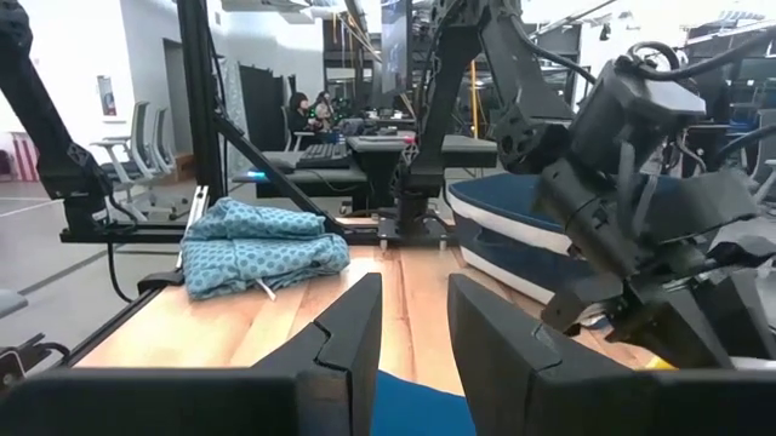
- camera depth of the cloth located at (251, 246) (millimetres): 562
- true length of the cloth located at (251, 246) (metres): 0.218
